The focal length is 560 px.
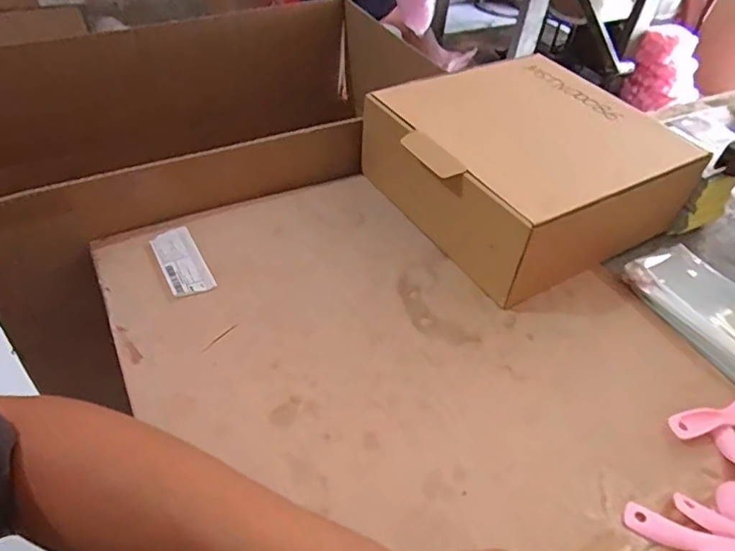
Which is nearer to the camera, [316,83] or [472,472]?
[472,472]

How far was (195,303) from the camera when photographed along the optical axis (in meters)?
0.508

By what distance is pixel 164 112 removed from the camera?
104.7 cm

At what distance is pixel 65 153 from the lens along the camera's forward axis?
1.020 m

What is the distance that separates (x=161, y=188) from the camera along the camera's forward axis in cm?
56.6

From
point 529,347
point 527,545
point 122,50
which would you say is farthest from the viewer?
point 122,50

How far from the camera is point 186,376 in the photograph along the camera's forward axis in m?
0.446

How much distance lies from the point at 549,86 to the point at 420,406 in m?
0.417

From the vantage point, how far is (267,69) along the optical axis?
106.3 cm

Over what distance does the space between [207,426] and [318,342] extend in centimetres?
11.8

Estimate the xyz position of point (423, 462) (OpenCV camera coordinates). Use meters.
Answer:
(0.041, 0.137, 0.409)

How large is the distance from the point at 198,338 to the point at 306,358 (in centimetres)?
9.4

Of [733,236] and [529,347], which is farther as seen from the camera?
[733,236]

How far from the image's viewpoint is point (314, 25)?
0.976 meters

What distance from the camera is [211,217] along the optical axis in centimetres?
59.3

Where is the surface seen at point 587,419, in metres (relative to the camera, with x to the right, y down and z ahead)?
(0.176, 0.115, 0.445)

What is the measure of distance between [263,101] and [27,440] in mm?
945

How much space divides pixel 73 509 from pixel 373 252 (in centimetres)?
34.5

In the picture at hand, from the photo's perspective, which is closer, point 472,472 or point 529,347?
point 472,472

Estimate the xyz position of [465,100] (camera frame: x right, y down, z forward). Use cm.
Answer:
(11.1, -19.8, 63.2)

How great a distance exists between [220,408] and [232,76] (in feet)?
2.619

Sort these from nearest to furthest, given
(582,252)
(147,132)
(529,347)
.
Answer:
(529,347)
(582,252)
(147,132)

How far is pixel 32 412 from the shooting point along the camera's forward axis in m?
0.352
